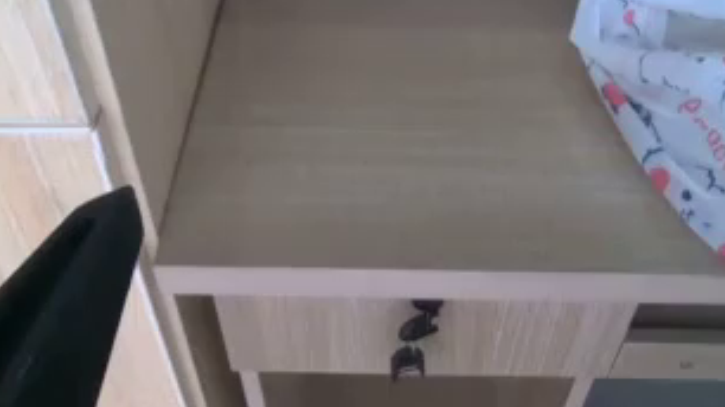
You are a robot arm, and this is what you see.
Operator: The spot at pixel (x=683, y=55) is less than 1000 mm from camera, true?
a: No
b: Yes
Robot: b
Operator: What's the camera's distance to the spot at pixel (x=515, y=55)?
a: 136 mm
b: 63 mm
c: 636 mm
d: 295 mm
Robot: c
Operator: Measure the straight-line distance from the spot at pixel (x=515, y=55) to the spot at pixel (x=683, y=55).
a: 64 mm
b: 101 mm
c: 251 mm
d: 159 mm
Robot: d
Operator: What depth does the camera see the spot at pixel (x=107, y=36) at?
a: 202 mm
b: 406 mm
Robot: b
Operator: Which is closer to where the photo was taken from, the spot at pixel (x=126, y=27) or the spot at pixel (x=190, y=60)?
a: the spot at pixel (x=190, y=60)
b: the spot at pixel (x=126, y=27)
Robot: b
Operator: So how far away from us is the spot at pixel (x=593, y=173) in this picture?
a: 930 mm
b: 546 mm
Robot: b
Operator: Tell me how far into the scene the spot at pixel (x=662, y=252) sits, measured from the camera.
a: 331 mm
b: 499 mm
Robot: b
